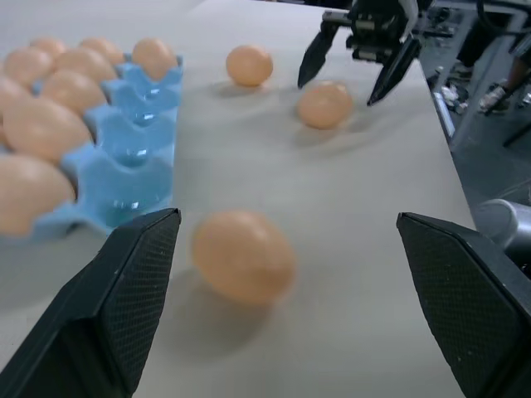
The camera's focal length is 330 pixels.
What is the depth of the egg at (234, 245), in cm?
14.5
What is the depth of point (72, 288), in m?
0.061
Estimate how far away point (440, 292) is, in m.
0.079
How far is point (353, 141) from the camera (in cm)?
27.8
